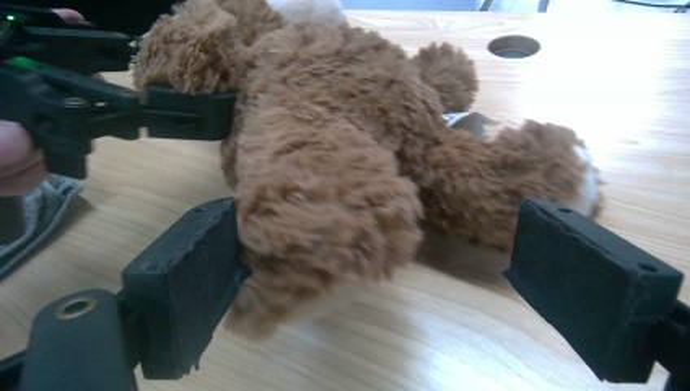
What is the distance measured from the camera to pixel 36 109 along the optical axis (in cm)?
15.1

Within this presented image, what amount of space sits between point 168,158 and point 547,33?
16.01 inches

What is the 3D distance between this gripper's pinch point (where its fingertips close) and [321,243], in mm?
21

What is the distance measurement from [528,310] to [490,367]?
0.124 feet

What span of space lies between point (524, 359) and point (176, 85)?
0.683 ft

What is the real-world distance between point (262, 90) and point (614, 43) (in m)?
0.367

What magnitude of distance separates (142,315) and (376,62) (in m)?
0.144

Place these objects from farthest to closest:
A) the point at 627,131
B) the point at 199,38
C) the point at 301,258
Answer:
1. the point at 627,131
2. the point at 199,38
3. the point at 301,258

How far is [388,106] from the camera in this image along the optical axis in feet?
0.528

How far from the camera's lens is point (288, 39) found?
0.166 metres

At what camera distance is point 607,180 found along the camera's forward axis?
0.234m

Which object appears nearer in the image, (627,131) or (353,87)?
(353,87)

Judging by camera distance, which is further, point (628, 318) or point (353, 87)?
point (353, 87)

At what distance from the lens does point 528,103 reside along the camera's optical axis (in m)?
0.300

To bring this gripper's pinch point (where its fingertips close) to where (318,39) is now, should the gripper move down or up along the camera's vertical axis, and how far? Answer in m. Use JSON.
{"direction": "up", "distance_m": 0.080}

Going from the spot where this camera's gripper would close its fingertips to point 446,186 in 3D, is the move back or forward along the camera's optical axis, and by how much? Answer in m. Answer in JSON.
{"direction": "forward", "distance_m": 0.074}

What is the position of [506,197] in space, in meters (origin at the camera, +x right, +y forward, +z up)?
(0.081, 0.175, -0.001)

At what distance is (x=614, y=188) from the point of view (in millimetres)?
228

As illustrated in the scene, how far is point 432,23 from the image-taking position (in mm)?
430

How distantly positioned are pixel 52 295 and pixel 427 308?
0.251 m

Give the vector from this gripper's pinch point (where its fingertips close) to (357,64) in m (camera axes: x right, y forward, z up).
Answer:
(-0.003, 0.051, 0.067)

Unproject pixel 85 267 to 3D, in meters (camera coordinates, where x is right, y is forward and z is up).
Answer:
(-0.187, 0.253, -0.053)

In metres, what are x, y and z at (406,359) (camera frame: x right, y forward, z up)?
(0.031, 0.179, -0.083)

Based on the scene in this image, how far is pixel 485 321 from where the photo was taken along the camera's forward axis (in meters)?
0.185

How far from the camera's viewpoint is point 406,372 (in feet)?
0.574

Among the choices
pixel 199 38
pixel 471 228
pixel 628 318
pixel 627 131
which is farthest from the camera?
pixel 627 131

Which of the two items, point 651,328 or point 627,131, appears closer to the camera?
point 651,328
